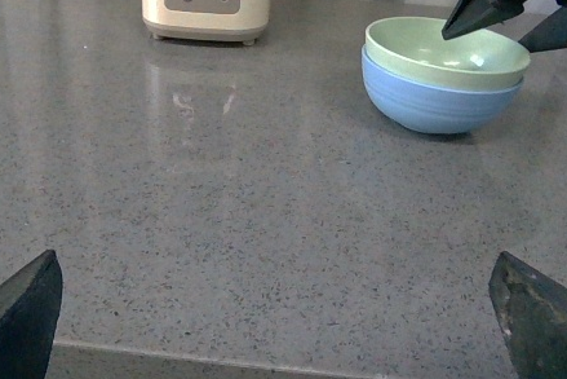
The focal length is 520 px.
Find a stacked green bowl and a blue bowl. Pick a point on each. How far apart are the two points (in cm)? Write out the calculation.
Stacked green bowl: pixel (447, 49), depth ≈ 49.9 cm
Blue bowl: pixel (438, 101), depth ≈ 40.3 cm
Offset across the image ≈ 7.9 cm
Depth offset = 49.9 - 40.3 = 9.6 cm
Distance = √(offset across the image² + depth offset²) = √(7.9² + 9.6²) = 12.4 cm
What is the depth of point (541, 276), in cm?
9.1
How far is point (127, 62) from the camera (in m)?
0.564
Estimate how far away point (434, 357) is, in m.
0.258
